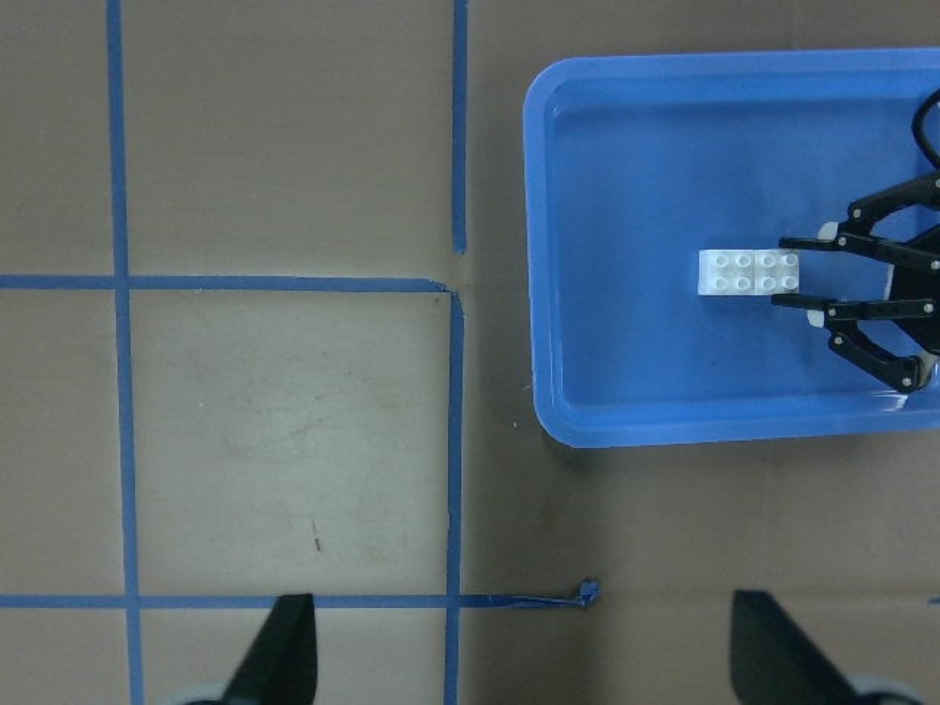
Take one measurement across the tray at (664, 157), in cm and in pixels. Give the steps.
True size ≈ 26.5 cm
Opposite edges: (730, 53), (742, 438)
Size in pixels = √((742 − 730)² + (438 − 53)²) = 385 px
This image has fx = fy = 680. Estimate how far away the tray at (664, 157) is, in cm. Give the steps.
Depth = focal length × true size / size in pixels = 680 × 26.5 / 385 = 46.8 cm
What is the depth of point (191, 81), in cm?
48.0
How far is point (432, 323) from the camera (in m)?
0.502
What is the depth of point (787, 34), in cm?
48.9
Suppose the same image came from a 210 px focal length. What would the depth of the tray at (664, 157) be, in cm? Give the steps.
Depth = focal length × true size / size in pixels = 210 × 26.5 / 385 = 14.5 cm
